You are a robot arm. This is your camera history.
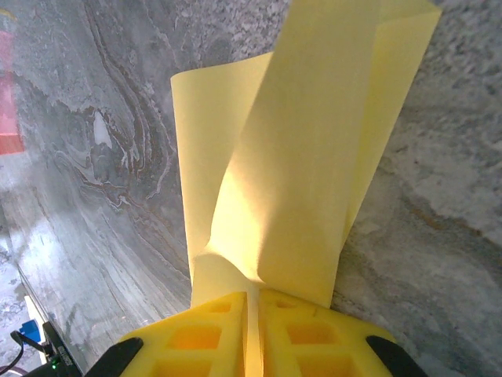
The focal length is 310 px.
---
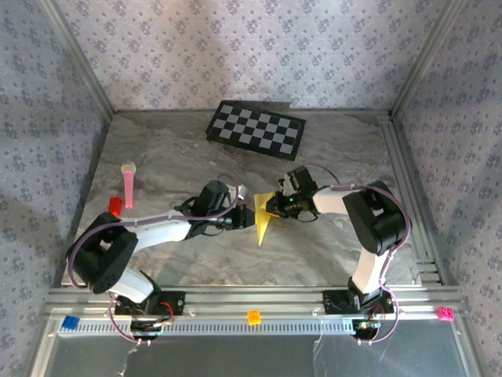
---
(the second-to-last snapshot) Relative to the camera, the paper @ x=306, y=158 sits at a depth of 7.0 centimeters.
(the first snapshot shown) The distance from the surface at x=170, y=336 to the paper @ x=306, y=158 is 5.1 centimeters.
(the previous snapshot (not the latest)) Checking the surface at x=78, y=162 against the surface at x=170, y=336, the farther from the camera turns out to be the surface at x=78, y=162.
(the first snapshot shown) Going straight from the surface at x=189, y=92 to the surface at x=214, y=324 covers 6.7 centimeters.
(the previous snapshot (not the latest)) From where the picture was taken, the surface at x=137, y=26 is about 11.1 centimeters away.
